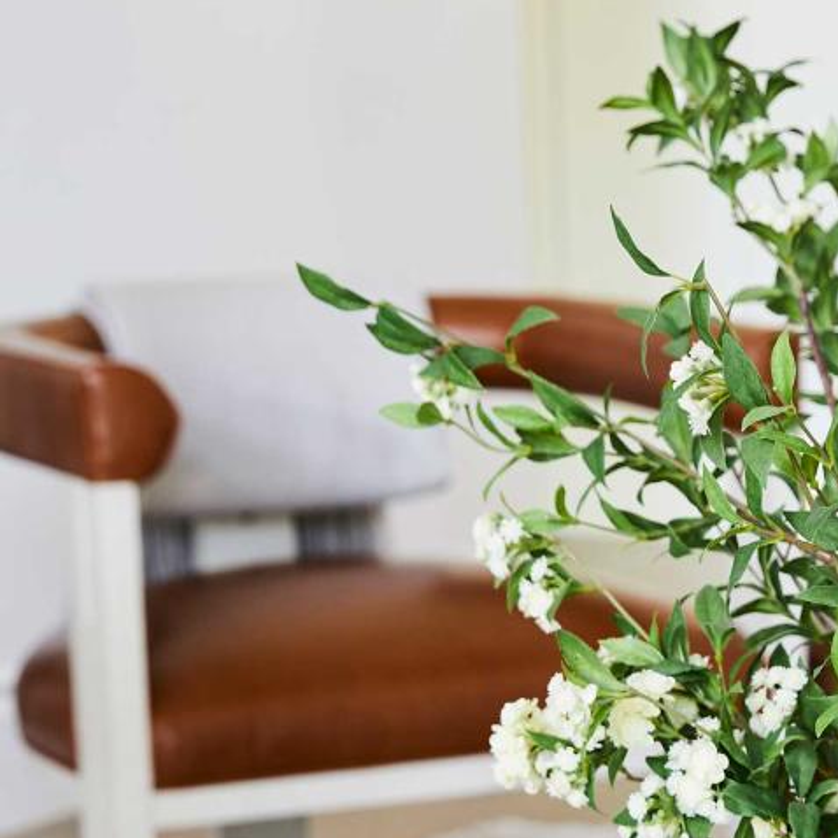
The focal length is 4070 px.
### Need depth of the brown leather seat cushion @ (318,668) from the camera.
121.2 inches

